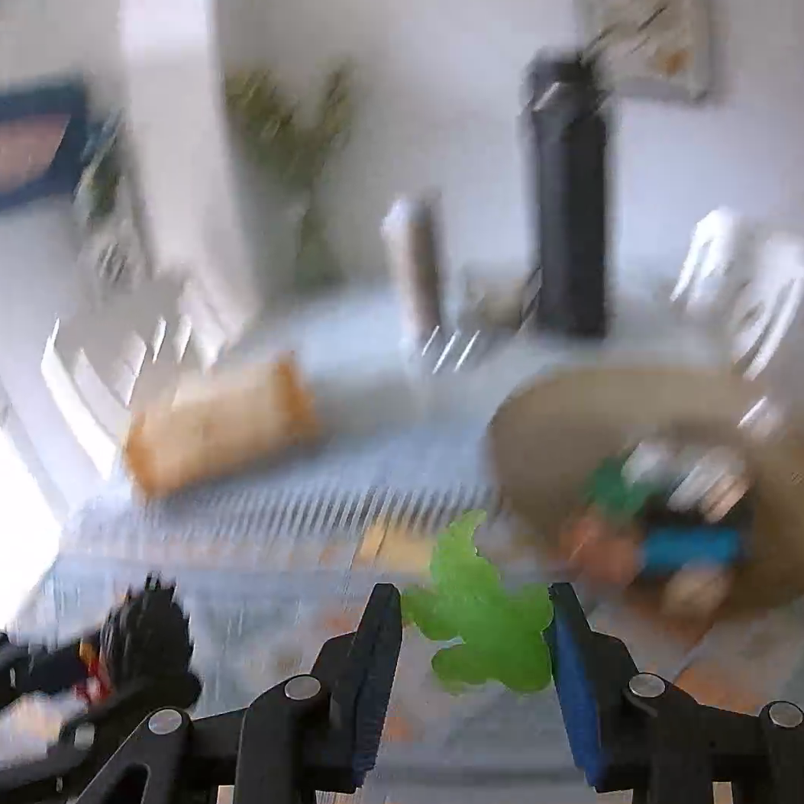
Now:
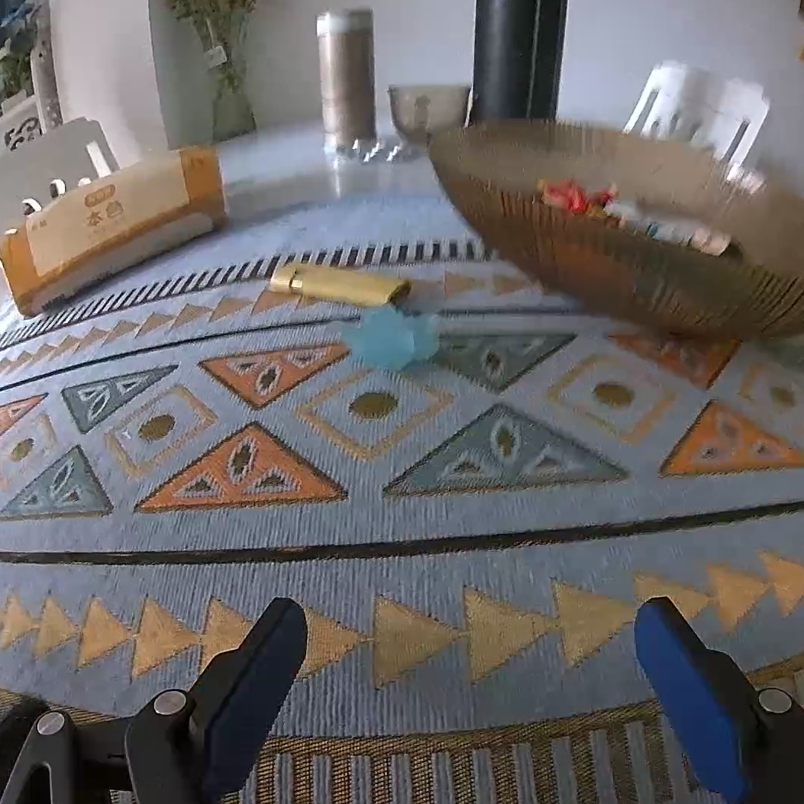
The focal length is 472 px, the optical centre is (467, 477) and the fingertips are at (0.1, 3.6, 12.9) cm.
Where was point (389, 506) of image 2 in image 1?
[451, 746]
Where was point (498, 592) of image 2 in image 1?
out of view
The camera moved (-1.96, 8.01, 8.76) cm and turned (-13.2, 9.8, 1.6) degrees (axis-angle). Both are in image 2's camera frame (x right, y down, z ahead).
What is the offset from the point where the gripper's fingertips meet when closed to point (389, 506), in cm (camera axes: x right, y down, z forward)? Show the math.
In image 1: (451, 746)
Lens distortion: too large to triangulate
Depth by eye: about 15.5 cm
Right of the camera = (x - centre x) * depth / focal length = (389 - 467) * 15.5 / 472 = -2.6 cm
Down from the camera = (y - centre y) * depth / focal length = (506 - 477) * 15.5 / 472 = 1.0 cm
Offset = (right, down, depth) - fingertips = (-2.6, 1.0, 15.5) - (0.1, 3.6, 12.9) = (-2.7, -2.6, 2.6) cm
Is that point where the fingertips would close? no
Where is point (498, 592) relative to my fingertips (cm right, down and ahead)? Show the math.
In image 1: out of view, so can't triangulate
Depth by eye: about 13.7 cm
Right of the camera = (x - centre x) * depth / focal length = (498 - 467) * 13.7 / 472 = 0.9 cm
Down from the camera = (y - centre y) * depth / focal length = (592 - 477) * 13.7 / 472 = 3.3 cm
Offset = (right, down, depth) - fingertips = (0.9, 3.3, 13.7) - (0.1, 3.6, 12.9) = (0.8, -0.3, 0.8) cm
Is that point where the fingertips would close? maybe
